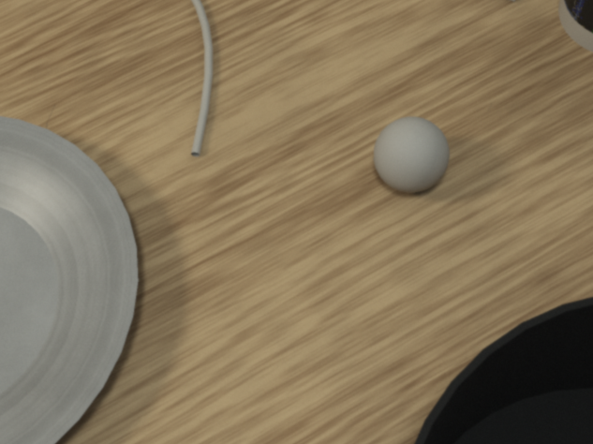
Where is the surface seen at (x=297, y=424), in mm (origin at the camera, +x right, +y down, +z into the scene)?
(0, 98, 441)

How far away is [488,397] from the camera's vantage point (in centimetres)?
39.6

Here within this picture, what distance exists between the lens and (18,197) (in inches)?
19.65

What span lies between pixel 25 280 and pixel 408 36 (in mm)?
259

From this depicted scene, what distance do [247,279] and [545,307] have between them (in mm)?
152

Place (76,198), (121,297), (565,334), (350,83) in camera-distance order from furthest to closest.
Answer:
(350,83), (76,198), (121,297), (565,334)

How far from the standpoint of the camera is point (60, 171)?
1.620 ft

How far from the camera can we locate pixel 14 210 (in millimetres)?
498

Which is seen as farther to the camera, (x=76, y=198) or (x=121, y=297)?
(x=76, y=198)

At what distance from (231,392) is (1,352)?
4.72 inches

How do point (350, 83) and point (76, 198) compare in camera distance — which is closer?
point (76, 198)

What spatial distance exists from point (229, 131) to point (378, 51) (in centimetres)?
10.0

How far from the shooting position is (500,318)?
1.502ft

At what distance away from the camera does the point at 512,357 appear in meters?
0.360

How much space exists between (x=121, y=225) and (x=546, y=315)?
0.230 m

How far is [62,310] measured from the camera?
1.540 ft

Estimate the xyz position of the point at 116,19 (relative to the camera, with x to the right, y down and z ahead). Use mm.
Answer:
(-110, -124, 559)

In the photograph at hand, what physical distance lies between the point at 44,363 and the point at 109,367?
0.041 metres

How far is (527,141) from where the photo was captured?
50.2 cm

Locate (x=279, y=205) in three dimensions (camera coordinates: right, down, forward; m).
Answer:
(-0.009, -0.009, 0.494)

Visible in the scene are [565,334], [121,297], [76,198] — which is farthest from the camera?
[76,198]

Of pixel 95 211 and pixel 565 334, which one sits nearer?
pixel 565 334

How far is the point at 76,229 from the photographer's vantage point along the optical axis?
484 millimetres
